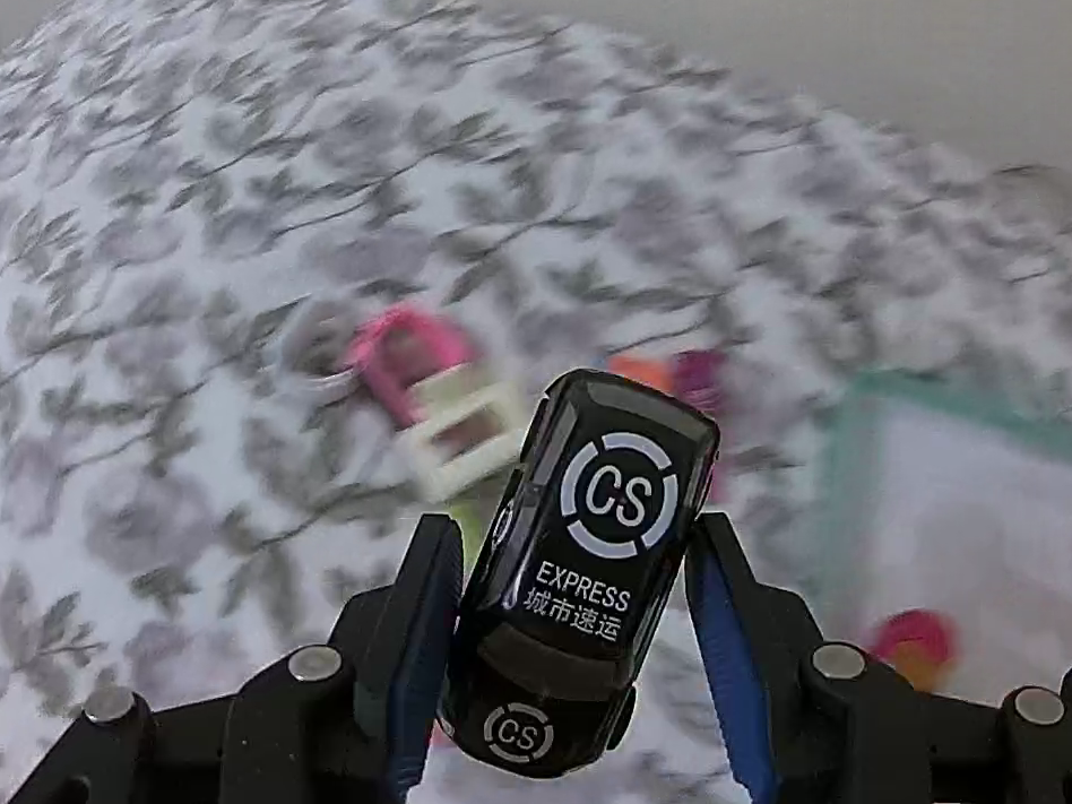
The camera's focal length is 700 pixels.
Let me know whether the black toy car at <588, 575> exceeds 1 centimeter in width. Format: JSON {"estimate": true}
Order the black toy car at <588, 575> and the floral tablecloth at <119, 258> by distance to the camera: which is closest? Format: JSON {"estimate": "black toy car"}
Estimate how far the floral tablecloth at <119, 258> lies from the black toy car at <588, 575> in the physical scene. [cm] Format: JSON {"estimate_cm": 40.5}
